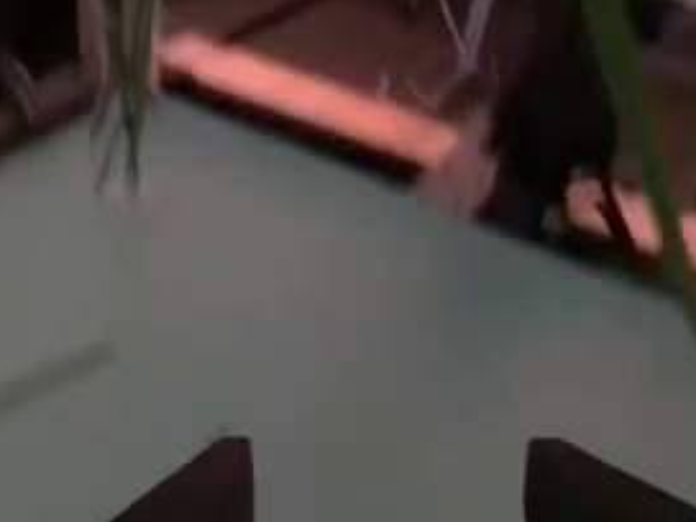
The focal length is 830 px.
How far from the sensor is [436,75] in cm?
306.6

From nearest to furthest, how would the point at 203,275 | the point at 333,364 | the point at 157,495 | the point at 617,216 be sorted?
the point at 157,495 → the point at 333,364 → the point at 203,275 → the point at 617,216

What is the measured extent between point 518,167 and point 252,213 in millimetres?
198

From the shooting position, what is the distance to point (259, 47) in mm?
3003

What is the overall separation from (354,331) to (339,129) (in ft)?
0.873

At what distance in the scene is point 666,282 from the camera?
630 mm

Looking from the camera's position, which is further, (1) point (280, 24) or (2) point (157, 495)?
(1) point (280, 24)

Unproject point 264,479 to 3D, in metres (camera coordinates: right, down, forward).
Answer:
(-0.044, 0.116, 0.428)

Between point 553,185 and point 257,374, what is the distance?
266 millimetres

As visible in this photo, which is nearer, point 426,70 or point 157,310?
point 157,310

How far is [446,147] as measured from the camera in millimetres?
762

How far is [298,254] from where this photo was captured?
0.590 meters

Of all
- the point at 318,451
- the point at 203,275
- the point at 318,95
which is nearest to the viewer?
the point at 318,451

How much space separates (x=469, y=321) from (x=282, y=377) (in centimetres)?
14.2

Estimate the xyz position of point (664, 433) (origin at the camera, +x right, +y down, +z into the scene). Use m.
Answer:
(0.193, 0.106, 0.505)

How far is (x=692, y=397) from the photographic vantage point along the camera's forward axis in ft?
1.752

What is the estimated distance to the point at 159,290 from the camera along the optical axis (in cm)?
53.7

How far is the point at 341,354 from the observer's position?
20.30 inches

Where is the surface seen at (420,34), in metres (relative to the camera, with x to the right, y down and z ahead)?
(0.282, -0.881, 3.350)

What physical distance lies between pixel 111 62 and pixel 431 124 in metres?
0.343

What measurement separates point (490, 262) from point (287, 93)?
0.290m

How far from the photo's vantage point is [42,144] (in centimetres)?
65.7

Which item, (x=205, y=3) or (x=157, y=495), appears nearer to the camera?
(x=157, y=495)
